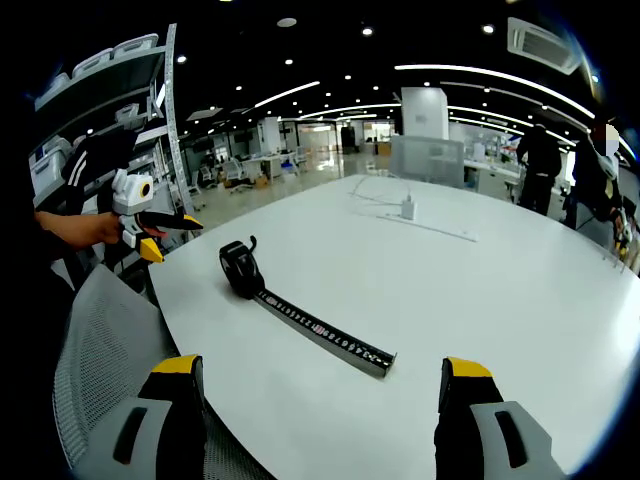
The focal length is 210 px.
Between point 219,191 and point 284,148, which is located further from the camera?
point 284,148

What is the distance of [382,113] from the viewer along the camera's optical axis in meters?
4.48

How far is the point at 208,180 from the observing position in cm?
455.2

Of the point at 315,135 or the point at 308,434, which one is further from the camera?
the point at 315,135

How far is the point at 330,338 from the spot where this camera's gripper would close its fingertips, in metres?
0.13

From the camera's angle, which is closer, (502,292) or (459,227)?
(502,292)

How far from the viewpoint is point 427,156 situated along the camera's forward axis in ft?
3.24

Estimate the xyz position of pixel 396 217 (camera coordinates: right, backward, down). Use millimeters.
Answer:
(213, -574, -109)

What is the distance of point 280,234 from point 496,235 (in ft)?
1.99

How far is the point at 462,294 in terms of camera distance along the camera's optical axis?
0.29 metres

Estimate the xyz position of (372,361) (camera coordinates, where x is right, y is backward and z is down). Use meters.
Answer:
(0.056, -0.211, 0.118)

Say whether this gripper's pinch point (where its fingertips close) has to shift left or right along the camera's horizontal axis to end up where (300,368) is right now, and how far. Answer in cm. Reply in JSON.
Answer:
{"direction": "left", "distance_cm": 2.9}

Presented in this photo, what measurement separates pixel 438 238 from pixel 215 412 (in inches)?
21.38

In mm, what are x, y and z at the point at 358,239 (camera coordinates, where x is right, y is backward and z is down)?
(83, -479, -37)

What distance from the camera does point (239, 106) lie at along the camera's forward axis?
4034 millimetres

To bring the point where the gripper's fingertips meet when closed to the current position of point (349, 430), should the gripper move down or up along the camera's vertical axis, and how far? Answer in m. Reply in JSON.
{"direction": "down", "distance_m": 0.108}

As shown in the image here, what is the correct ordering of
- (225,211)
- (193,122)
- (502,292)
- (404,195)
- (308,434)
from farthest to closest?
(193,122)
(225,211)
(404,195)
(502,292)
(308,434)

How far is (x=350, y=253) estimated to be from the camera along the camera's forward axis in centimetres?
43.2

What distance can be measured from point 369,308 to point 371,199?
0.53 meters

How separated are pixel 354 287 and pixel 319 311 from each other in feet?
0.24

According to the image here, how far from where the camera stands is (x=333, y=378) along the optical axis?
209mm

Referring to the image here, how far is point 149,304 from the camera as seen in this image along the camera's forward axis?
30.9cm

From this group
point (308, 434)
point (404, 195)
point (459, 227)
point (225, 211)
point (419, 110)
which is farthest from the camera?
point (419, 110)

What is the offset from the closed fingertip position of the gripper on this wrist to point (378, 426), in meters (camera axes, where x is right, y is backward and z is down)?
(0.051, -0.027, 0.106)

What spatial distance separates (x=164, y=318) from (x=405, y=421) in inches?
16.19

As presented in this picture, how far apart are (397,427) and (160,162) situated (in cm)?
185.3

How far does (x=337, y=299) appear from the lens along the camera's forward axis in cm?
32.0
